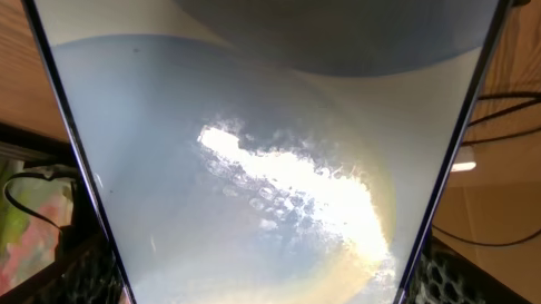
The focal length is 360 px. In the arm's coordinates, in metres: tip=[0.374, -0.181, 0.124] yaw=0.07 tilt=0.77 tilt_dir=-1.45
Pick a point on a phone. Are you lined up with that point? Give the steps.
Phone: at (265, 54)
Spot straight below the gripper: (268, 251)
Gap right in the image: about 0.000 m
Gap up in the image: about 0.048 m
Image right, in the arm's axes = (cos(yaw), sin(yaw)) = (cos(0.07), sin(0.07)) = (0.998, 0.070)
Image up, in the arm's axes = (-sin(yaw), cos(yaw)) = (-0.070, 0.998)
Move = gap right * image right + gap up * image up = 0.000 * (0.998, 0.070) + 0.048 * (-0.070, 0.998) = (-0.003, 0.048) m
Goal = tip + move = (0.374, -0.181) + (-0.003, 0.048) = (0.371, -0.133) m
Length of the move = sqrt((-0.003)^2 + 0.048^2) = 0.048 m
Lined up (within 0.02 m)? 0.048 >= 0.02, so no
